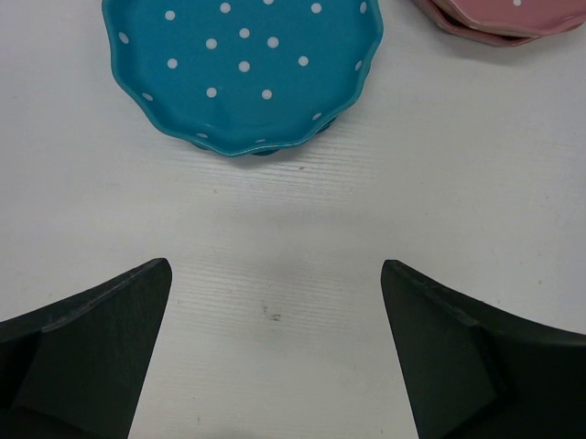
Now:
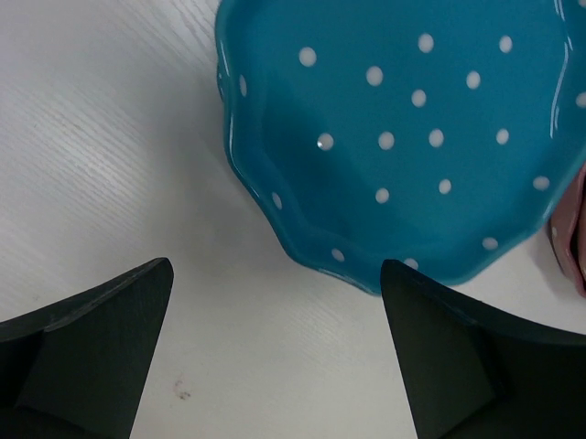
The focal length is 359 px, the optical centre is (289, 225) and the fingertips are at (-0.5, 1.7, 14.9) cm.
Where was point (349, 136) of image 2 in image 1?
[223, 80]
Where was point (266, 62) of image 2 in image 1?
[156, 80]
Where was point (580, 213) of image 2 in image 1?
out of view
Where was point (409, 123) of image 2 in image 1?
[250, 47]
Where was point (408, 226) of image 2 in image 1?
[299, 96]
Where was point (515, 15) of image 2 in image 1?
out of view
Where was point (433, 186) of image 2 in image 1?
[295, 65]
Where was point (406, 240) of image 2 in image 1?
[305, 104]
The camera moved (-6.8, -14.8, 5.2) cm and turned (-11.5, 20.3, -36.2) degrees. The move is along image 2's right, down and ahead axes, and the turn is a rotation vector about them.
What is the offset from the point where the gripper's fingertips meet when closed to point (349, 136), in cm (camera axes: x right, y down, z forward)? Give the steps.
Match in image 1: (223, 80)
Lens distortion: small
With the camera's turn undone = (223, 80) rotated by (11.5, -20.3, 36.2) degrees = (222, -85)
Disparity in y = -85 - 136 = -221 px
Pixels from centre = -85 - 225 = -310 px
Depth = (focal length * move down - pixels from centre * move ahead) / disparity = (359 * (-14.8) - (-310) * 5.2) / (-221) = (-5313.2 - (-1612)) / (-221) = -3701.2 / (-221) = 16.7 cm
Right of the camera = (x - centre x) * depth / focal length = (349 - 289) * 16.7 / 359 = 2.8 cm
Down from the camera = (y - centre y) * depth / focal length = (136 - 225) * 16.7 / 359 = -4.1 cm
Offset = (right, down, depth) - fingertips = (2.8, -4.1, 16.7) - (-0.5, 1.7, 14.9) = (3.3, -5.8, 1.8) cm
Would closing now pinch that exact spot? no
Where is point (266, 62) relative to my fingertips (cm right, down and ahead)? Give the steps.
Match in image 1: (156, 80)
Lens distortion: small
With the camera's turn undone = (156, 80) rotated by (11.5, -20.3, 36.2) degrees = (148, -163)
Disparity in y = -163 - 62 = -225 px
Pixels from centre = -163 - 225 = -388 px
Depth = (focal length * move down - pixels from centre * move ahead) / disparity = (359 * (-14.8) - (-388) * 5.2) / (-225) = (-5313.2 - (-2017.6)) / (-225) = -3295.6 / (-225) = 14.6 cm
Right of the camera = (x - centre x) * depth / focal length = (266 - 289) * 14.6 / 359 = -0.9 cm
Down from the camera = (y - centre y) * depth / focal length = (62 - 225) * 14.6 / 359 = -6.6 cm
Offset = (right, down, depth) - fingertips = (-0.9, -6.6, 14.6) - (-0.5, 1.7, 14.9) = (-0.4, -8.3, -0.3) cm
Would closing now pinch that exact spot? no
